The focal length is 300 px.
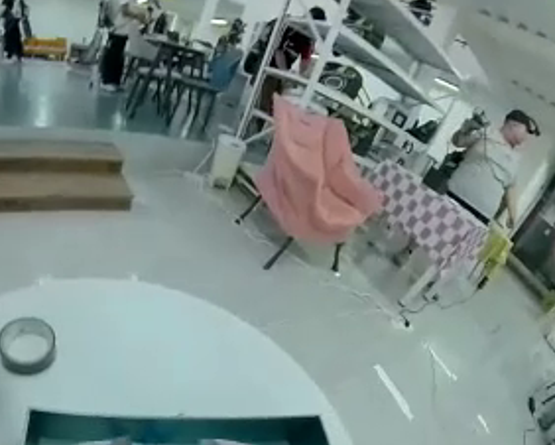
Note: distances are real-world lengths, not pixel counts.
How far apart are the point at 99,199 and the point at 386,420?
199.2cm

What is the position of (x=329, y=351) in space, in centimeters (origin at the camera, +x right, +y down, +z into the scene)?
(30.0, 64.8, 151.8)

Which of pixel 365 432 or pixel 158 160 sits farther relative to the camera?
pixel 158 160

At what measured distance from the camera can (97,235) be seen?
4.711ft

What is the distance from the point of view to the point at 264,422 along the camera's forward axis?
226 mm

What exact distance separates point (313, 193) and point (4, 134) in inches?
82.18

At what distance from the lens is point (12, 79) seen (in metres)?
2.600

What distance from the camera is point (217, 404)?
26.5cm

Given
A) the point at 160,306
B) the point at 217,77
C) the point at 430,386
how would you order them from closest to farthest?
the point at 160,306, the point at 430,386, the point at 217,77

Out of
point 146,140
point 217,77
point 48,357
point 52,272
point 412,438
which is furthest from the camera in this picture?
point 217,77

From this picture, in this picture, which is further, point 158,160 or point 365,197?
point 158,160

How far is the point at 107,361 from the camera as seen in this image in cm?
24.0

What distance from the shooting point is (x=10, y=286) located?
894 mm

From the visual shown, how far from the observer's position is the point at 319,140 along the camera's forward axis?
90.82 inches

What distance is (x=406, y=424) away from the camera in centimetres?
134.6

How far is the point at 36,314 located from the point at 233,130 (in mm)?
3303

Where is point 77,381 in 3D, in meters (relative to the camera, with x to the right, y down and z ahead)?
(-0.178, 0.145, 0.204)

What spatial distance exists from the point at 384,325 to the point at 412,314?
49.2 centimetres

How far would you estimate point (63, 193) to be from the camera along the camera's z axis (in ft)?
4.781

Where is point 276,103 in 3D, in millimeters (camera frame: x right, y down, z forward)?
(20, -770, 2007)

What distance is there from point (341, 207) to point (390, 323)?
85.2 centimetres

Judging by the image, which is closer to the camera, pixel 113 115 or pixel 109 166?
pixel 109 166

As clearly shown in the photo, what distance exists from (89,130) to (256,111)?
4.733ft
